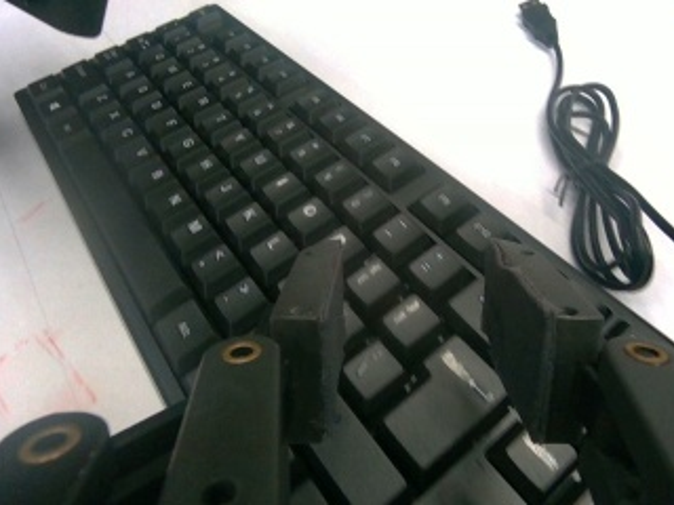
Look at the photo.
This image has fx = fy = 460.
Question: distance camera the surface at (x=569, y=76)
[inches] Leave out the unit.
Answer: 9.4

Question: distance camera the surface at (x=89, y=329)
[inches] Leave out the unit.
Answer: 7.1

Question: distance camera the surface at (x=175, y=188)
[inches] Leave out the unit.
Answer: 7.6

